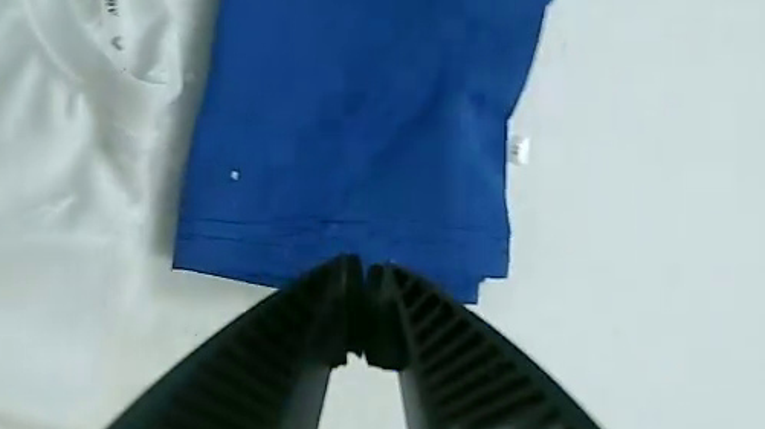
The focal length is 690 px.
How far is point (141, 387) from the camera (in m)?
0.278
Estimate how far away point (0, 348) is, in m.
0.265
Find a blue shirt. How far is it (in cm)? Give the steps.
Pixel: (362, 83)
Edges: (208, 73), (507, 128)
Apparent size = √((507 − 208)² + (128 − 73)²) = 304 px
Physical size ≈ 13.0 cm
Depth = focal length × physical size ÷ apparent size = 690 × 13.0 ÷ 304 = 29.5 cm
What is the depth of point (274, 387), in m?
0.099
